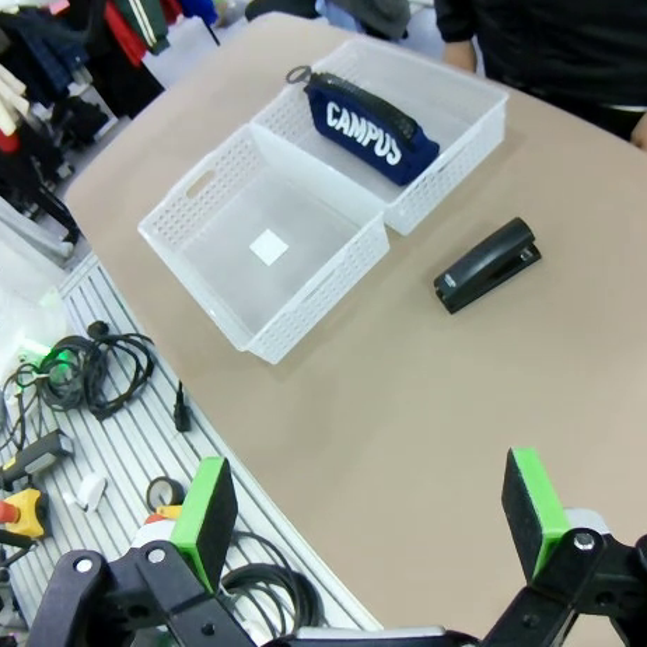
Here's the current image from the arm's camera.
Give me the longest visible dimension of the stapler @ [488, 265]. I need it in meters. 0.116 meters
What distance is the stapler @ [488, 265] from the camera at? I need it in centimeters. 49.7 centimeters
